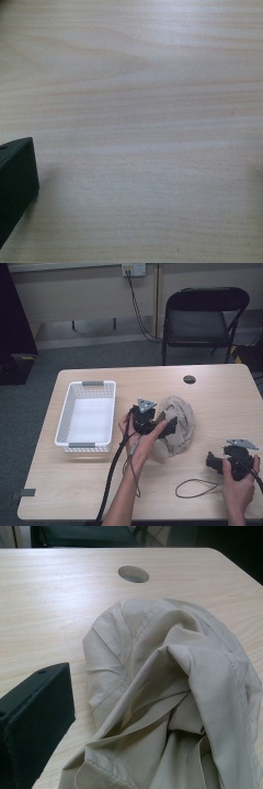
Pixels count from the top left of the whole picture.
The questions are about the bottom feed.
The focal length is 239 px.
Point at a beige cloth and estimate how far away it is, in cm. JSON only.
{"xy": [169, 685], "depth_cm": 12.3}
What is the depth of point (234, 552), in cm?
110.7
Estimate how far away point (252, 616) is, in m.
0.374
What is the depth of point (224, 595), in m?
0.398
